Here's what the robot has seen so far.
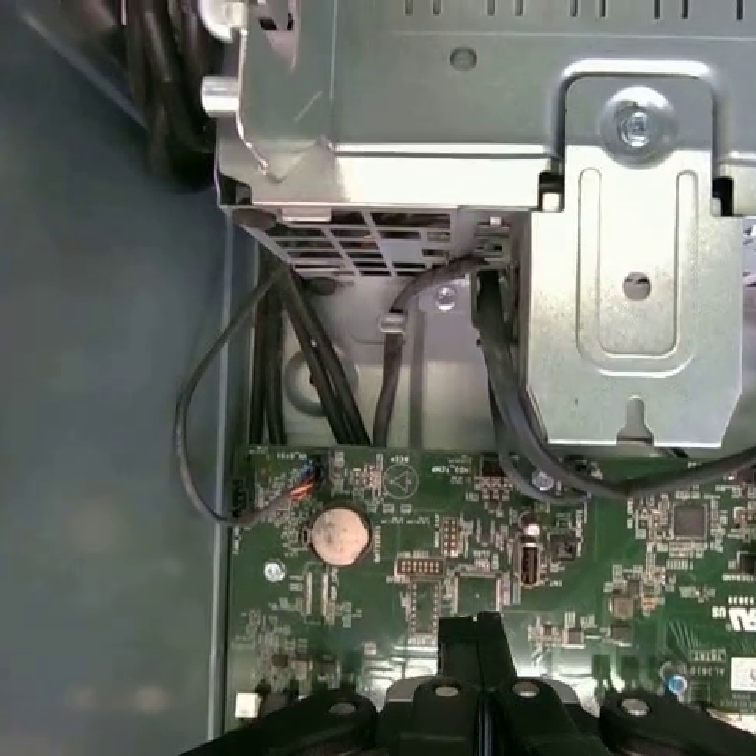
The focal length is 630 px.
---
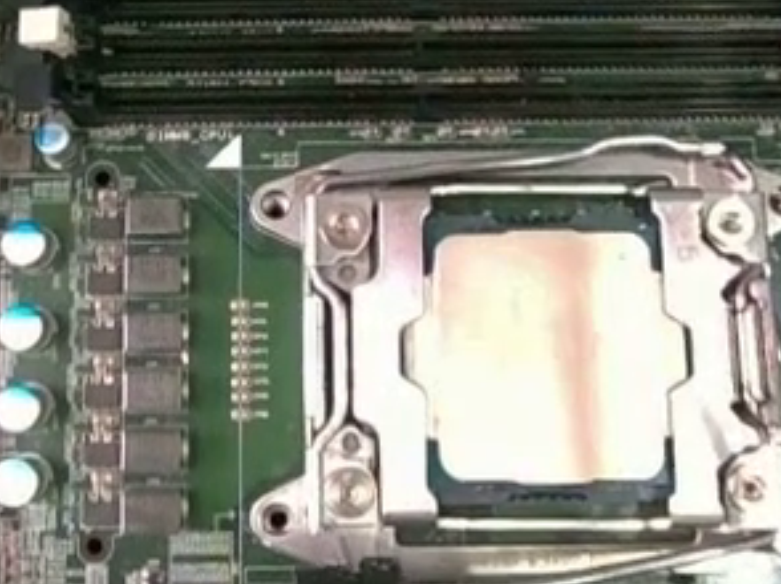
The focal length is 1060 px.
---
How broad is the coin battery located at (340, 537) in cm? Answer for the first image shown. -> approximately 2.1 centimeters
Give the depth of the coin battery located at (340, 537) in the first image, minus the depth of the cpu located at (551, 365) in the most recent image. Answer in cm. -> 3.5 centimeters
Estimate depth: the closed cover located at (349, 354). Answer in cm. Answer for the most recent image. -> approximately 18.5 centimeters
